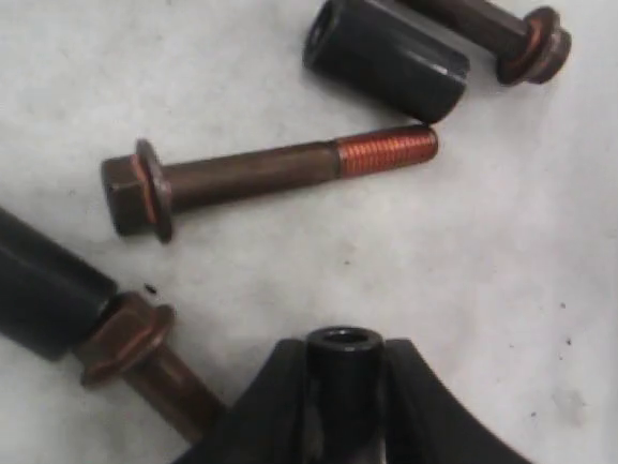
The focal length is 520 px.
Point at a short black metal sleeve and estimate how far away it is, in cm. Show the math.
Position in the image: (365, 43)
Edges: (316, 18), (464, 88)
Span in the image = √((464 - 316)² + (88 - 18)²) = 164 px
Physical span ≈ 3.6 cm
Distance from the camera = focal length · physical span / span in the image = 520 · 3.6 / 164 = 11.4 cm
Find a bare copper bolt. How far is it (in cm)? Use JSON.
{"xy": [146, 192], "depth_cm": 9.5}
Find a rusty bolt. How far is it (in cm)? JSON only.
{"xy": [531, 47], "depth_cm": 12.9}
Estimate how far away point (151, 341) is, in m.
0.099
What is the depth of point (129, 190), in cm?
9.4
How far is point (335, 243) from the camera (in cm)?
12.7
